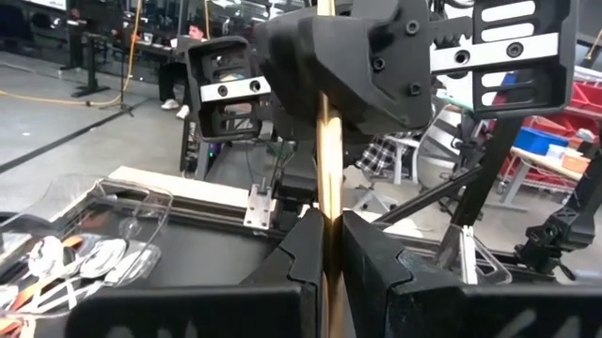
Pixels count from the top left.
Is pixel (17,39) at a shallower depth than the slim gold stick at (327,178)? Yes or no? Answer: no
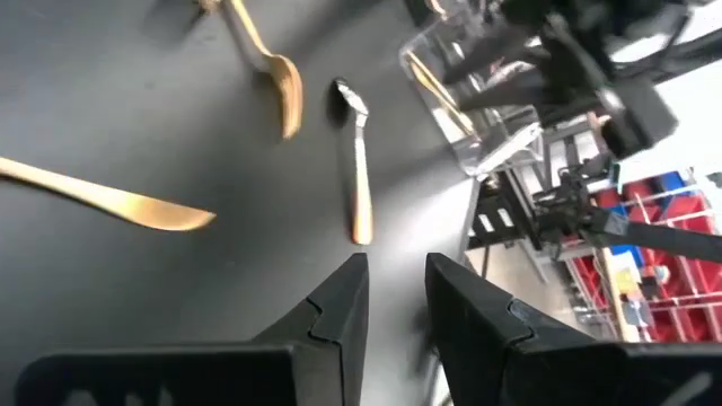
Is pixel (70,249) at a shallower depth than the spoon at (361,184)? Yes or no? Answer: yes
